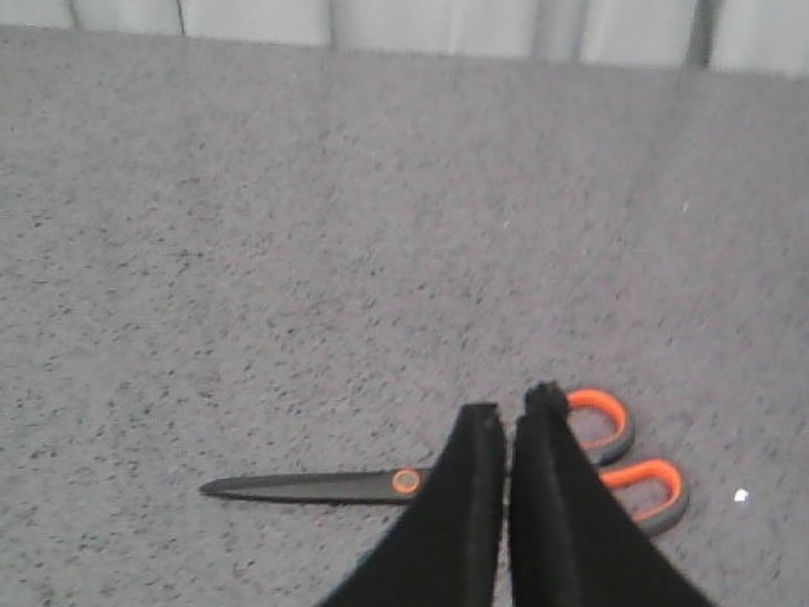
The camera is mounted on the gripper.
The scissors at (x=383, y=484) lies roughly 9.6 in from the fingertips.
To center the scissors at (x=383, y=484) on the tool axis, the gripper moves 2.0 in to the left and 5.8 in down.
